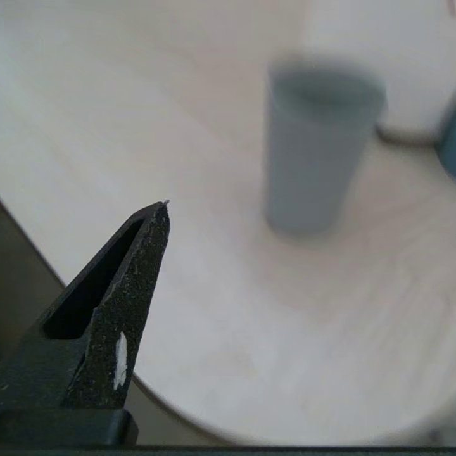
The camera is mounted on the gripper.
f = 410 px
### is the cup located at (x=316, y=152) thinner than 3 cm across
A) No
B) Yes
A)

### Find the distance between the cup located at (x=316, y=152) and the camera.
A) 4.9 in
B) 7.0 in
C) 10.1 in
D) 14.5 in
C)

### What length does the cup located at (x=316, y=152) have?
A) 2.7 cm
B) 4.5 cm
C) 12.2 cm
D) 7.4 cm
C)

